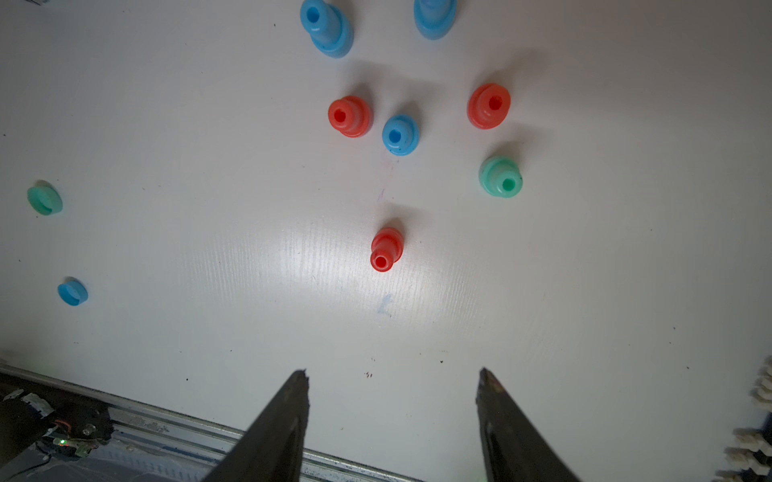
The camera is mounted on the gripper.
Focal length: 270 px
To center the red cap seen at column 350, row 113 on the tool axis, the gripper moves 28 mm left and 77 mm up.
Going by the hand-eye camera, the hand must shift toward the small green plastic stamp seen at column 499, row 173 up.
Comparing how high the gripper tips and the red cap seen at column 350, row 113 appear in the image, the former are lower.
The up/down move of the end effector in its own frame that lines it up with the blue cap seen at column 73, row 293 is 91 mm down.
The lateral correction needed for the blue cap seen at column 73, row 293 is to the left.
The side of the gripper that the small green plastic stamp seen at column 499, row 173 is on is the right.
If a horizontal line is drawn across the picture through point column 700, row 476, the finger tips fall above it.
